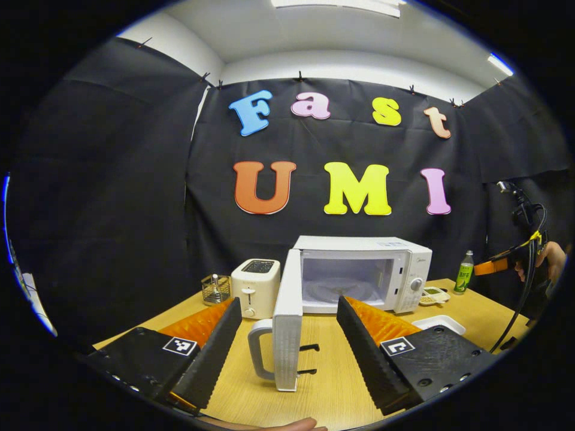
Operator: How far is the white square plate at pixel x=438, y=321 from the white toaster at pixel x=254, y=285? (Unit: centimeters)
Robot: about 56.3 centimeters
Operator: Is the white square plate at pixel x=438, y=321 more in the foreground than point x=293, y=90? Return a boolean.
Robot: true
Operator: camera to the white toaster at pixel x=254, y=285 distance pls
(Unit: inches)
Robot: about 17.8 inches
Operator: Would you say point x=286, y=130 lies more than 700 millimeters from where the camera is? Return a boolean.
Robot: true
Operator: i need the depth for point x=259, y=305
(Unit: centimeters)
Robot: about 45.9 centimeters
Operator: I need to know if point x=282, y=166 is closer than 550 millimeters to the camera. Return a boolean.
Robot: false
